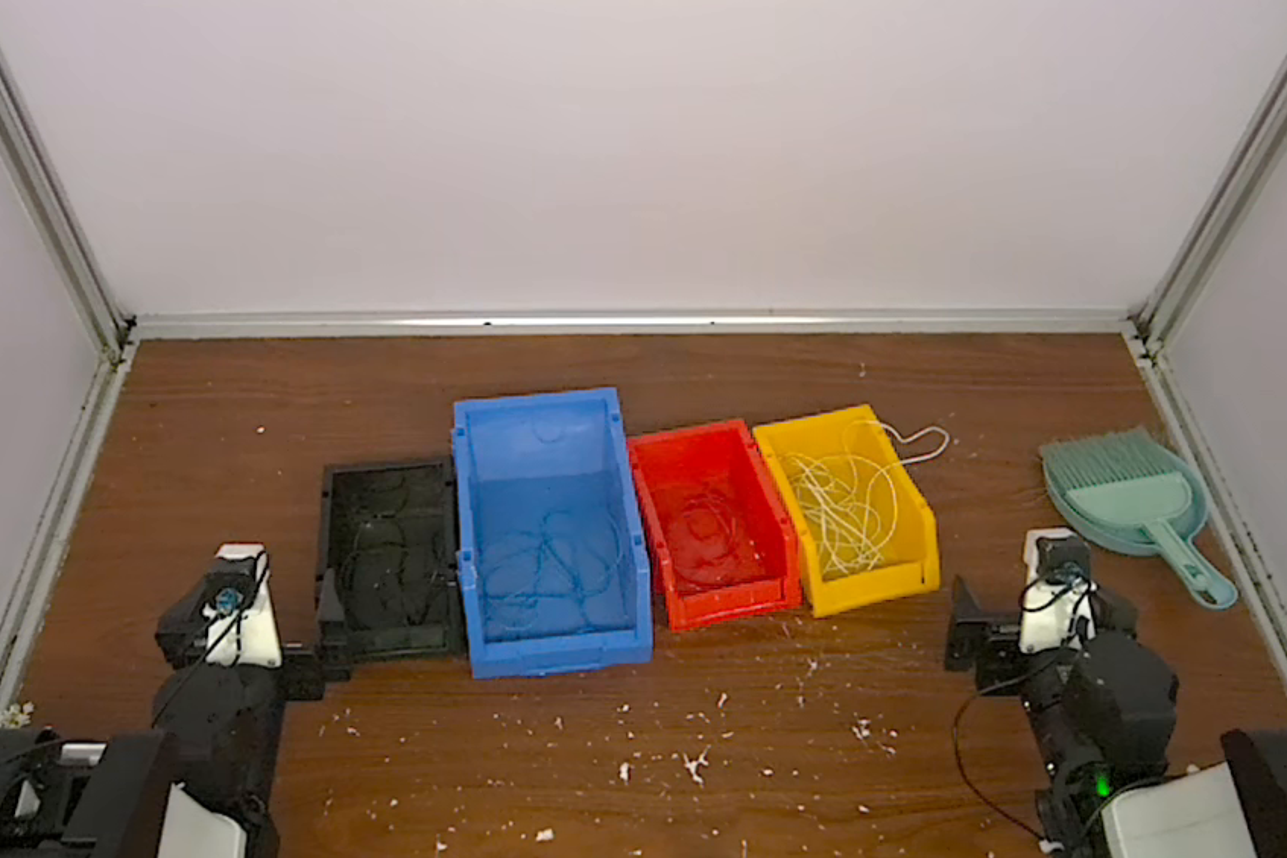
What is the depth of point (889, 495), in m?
1.01
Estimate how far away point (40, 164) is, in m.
1.09
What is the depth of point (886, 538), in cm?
102.0
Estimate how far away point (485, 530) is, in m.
1.06
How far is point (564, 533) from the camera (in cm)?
106.7
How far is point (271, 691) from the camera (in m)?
0.81
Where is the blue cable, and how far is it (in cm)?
(569, 570), 103.7 cm
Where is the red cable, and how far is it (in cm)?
(710, 541), 105.4 cm
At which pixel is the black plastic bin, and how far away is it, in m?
(392, 591), 1.025 m
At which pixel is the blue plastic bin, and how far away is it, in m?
(552, 530), 1.065 m
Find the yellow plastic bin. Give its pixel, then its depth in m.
(869, 536), 1.045 m
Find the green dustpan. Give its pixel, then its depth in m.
(1105, 489), 1.076 m
